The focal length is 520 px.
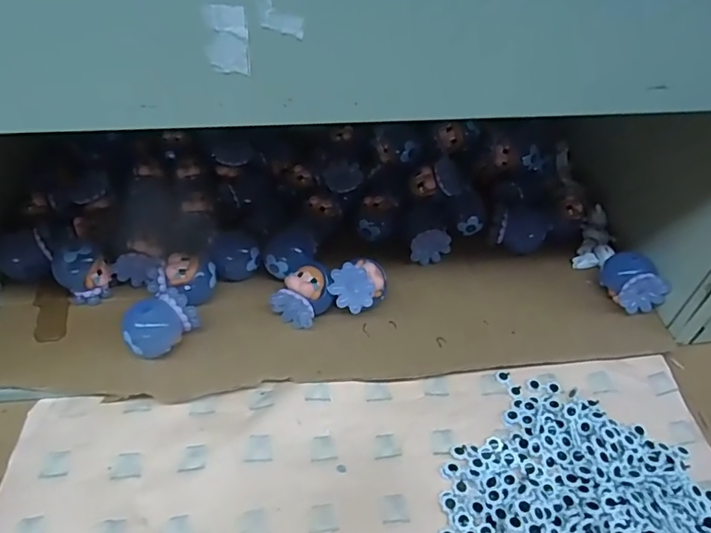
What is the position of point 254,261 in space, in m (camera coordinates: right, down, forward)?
(-0.083, -0.004, 0.432)

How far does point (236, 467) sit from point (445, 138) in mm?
357

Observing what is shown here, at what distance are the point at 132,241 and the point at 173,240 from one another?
3.1 centimetres

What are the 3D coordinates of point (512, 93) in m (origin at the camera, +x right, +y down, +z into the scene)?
(0.073, -0.081, 0.245)

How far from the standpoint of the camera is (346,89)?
235 mm

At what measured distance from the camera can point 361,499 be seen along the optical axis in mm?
334

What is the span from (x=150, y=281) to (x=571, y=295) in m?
0.350

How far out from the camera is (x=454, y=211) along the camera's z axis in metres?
0.478

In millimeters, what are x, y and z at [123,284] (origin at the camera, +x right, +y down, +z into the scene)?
(-194, 15, 433)

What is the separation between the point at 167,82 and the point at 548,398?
1.086 feet

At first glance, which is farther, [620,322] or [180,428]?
[620,322]

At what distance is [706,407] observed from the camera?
1.289 ft

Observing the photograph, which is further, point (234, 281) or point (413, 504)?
point (234, 281)

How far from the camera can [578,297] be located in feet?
1.468

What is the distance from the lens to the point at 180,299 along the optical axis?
0.386m

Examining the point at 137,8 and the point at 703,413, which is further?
the point at 703,413

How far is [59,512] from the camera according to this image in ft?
1.060

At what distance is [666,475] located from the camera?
0.341 m

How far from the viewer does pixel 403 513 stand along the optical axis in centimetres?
33.0

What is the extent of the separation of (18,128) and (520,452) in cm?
35.0

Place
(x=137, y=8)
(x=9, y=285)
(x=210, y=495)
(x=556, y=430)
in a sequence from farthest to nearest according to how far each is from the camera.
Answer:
1. (x=9, y=285)
2. (x=556, y=430)
3. (x=210, y=495)
4. (x=137, y=8)

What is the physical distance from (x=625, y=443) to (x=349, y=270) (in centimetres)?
22.9

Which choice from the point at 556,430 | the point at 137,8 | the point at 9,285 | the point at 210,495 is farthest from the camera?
the point at 9,285
